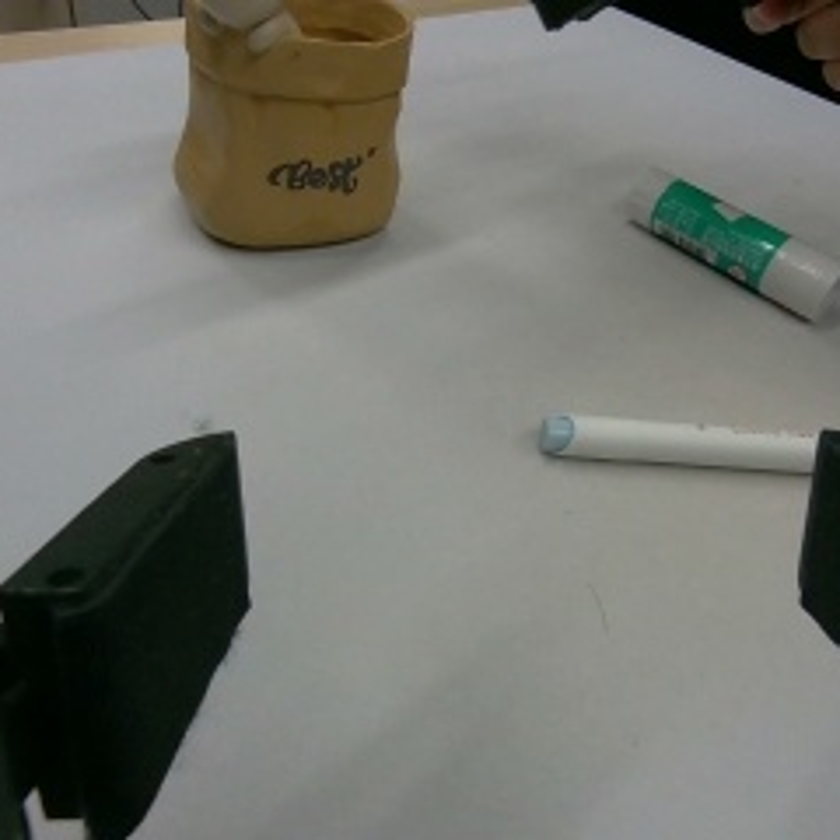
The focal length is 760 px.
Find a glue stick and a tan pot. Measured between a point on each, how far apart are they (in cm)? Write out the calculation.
Glue stick: at (757, 253), depth ≈ 30.5 cm
Tan pot: at (288, 148), depth ≈ 25.4 cm
Offset in the image plane ≈ 17.9 cm
Depth offset = 30.5 − 25.4 = 5.1 cm
Distance = √(offset in the image plane² + depth offset²) = √(17.9² + 5.1²) = 18.6 cm
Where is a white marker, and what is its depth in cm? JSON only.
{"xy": [603, 439], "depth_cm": 22.3}
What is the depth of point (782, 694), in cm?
18.2
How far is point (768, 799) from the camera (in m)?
0.162
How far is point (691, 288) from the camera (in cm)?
31.5
